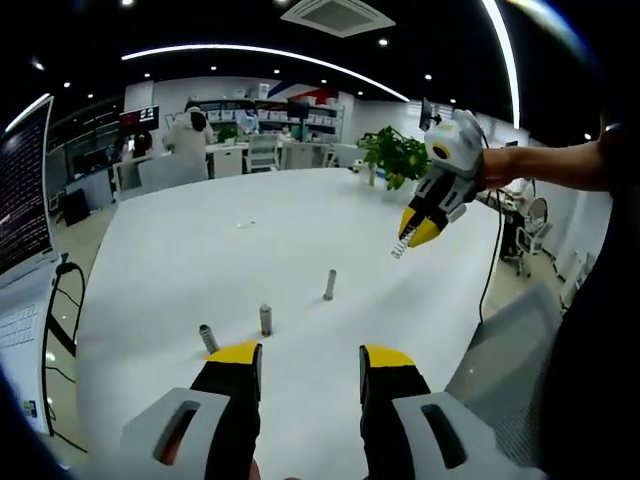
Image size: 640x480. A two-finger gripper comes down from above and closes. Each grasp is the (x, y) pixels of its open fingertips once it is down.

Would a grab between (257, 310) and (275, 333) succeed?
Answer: Yes

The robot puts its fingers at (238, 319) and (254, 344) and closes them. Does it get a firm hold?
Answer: No

